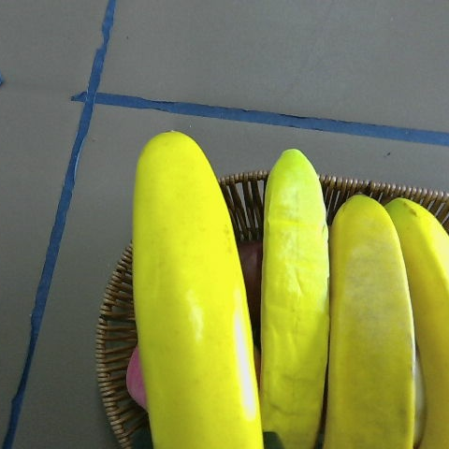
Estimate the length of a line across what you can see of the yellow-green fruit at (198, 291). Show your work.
True size: about 3.8 cm
Edge pixels: (135, 299), (243, 286)
Apparent size = sqrt((243 - 135)^2 + (299 - 286)^2) = 109 px
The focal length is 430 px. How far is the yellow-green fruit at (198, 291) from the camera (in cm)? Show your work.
Distance from the camera = focal length * true size / apparent size = 430 * 3.8 / 109 = 15.0 cm
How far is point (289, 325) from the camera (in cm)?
21.9
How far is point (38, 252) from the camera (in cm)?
36.0
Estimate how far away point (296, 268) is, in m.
0.227
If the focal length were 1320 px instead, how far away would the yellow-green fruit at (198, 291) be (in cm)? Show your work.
Distance from the camera = focal length * true size / apparent size = 1320 * 3.8 / 109 = 46.0 cm
